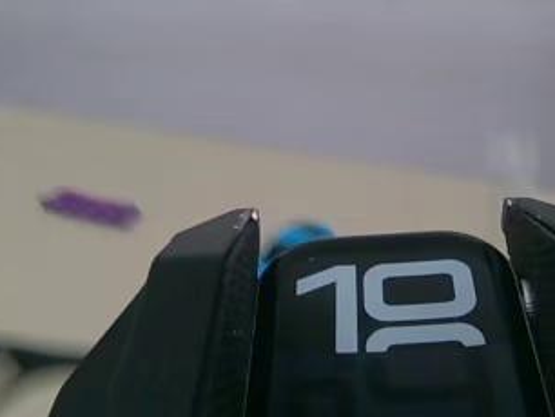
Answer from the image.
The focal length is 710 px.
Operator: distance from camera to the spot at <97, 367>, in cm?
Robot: 7.0 cm
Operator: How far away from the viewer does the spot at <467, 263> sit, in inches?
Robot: 3.7 in
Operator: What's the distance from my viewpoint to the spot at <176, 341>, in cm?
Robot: 6.9 cm
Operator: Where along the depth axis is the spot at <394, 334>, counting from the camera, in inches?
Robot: 3.5 in
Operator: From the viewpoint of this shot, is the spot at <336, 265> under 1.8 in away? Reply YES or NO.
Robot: NO
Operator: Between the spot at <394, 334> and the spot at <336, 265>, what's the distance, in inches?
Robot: 0.6 in
